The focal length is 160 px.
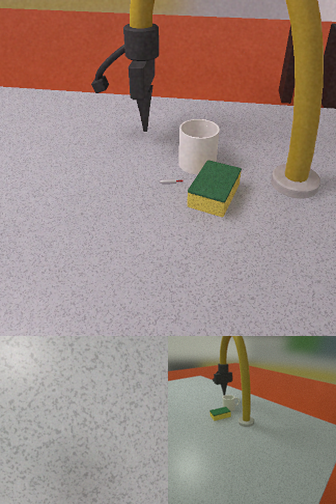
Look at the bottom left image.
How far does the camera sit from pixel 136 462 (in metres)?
0.142

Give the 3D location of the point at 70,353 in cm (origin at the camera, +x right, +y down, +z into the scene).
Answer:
(-0.8, -5.3, 11.9)

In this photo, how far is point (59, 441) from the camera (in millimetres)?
122

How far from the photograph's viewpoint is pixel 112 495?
0.458ft

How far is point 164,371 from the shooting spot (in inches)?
5.58

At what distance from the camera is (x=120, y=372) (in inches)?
5.14

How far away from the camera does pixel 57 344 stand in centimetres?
11.7

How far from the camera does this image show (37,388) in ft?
0.379

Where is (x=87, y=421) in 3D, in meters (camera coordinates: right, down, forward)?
(0.003, 0.001, 0.127)

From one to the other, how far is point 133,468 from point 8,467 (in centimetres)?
11.2

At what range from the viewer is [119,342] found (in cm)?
12.9

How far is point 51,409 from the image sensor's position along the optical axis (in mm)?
119

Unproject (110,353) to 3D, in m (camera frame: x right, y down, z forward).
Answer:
(0.025, -0.056, 0.127)

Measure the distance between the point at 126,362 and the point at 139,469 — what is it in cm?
9.6
